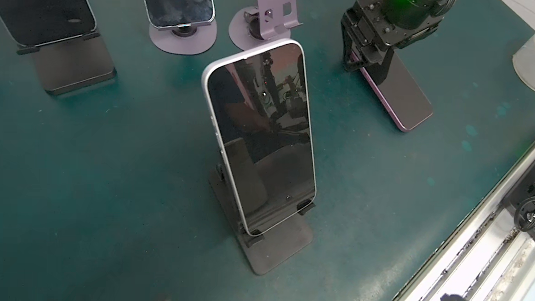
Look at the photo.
the depth move for the white-rimmed phone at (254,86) to reach the black stand at (294,228), relative to the camera, is farther
the on-screen vertical direction for getting the black stand at (294,228) to the white-rimmed phone is up
